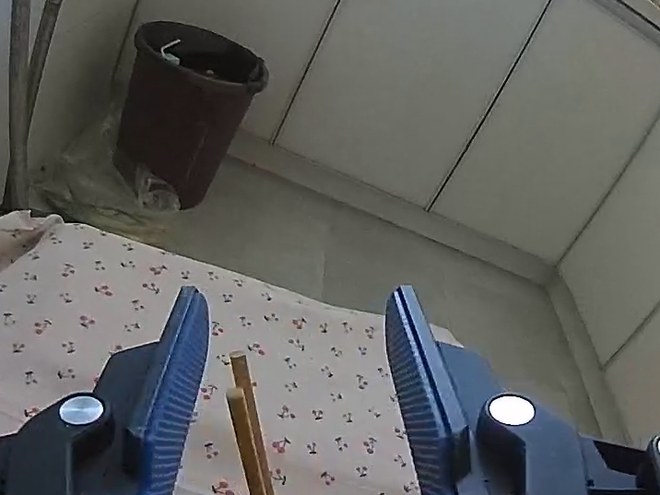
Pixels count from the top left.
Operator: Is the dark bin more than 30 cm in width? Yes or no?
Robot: no
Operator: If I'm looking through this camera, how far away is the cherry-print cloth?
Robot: 43 cm
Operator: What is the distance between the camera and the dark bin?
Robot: 94 cm
